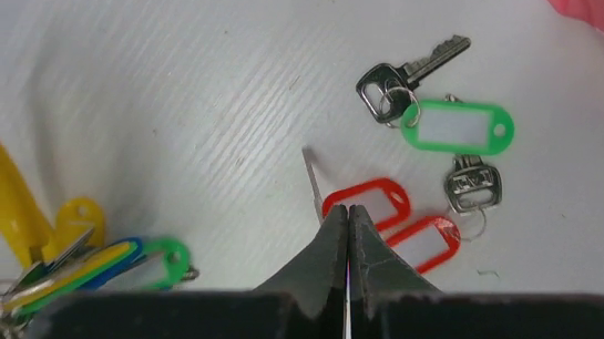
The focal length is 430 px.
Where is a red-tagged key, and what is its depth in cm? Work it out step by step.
Pixel: (427, 243)
Endpoints: (415, 223), (439, 264)
Span in the image = √((439 - 415)² + (264 - 223)²) = 48 px
Actual span ≈ 2.2 cm
Distance = focal length × actual span / span in the image = 430 × 2.2 / 48 = 19.7 cm
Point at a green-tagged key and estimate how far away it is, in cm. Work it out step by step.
Pixel: (449, 126)
Endpoints: (400, 123), (513, 131)
Span in the image = √((513 - 400)² + (131 - 123)²) = 113 px
Actual span ≈ 4.9 cm
Distance = focal length × actual span / span in the image = 430 × 4.9 / 113 = 18.6 cm
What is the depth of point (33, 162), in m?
0.206
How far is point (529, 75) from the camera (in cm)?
18.4
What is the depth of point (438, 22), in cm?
18.5
